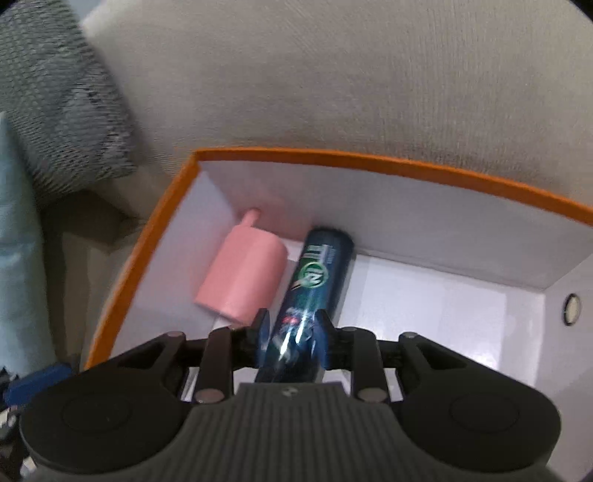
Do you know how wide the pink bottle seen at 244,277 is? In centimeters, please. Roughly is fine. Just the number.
5
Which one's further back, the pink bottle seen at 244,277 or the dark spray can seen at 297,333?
pink bottle
